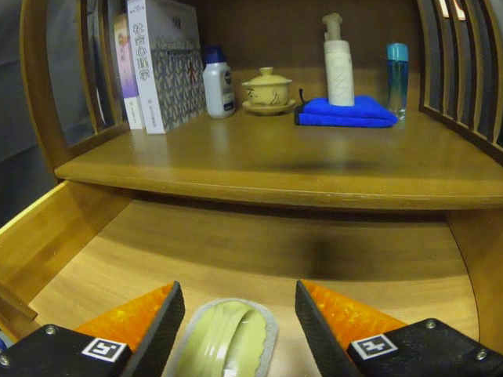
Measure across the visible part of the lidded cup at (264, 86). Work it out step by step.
True span ≈ 7.2 cm
Edges: (244, 87), (290, 85)
Span in pixels = √((290 − 244)² + (87 − 85)²) = 46 px
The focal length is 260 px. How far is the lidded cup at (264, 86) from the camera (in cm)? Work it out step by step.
Depth = focal length × true span / span in pixels = 260 × 7.2 / 46 = 40.7 cm
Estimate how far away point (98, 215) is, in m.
0.330
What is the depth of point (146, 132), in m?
0.377
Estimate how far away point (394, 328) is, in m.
0.075
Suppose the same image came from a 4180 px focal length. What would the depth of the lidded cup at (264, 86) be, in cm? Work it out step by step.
Depth = focal length × true span / span in pixels = 4180 × 7.2 / 46 = 654.3 cm
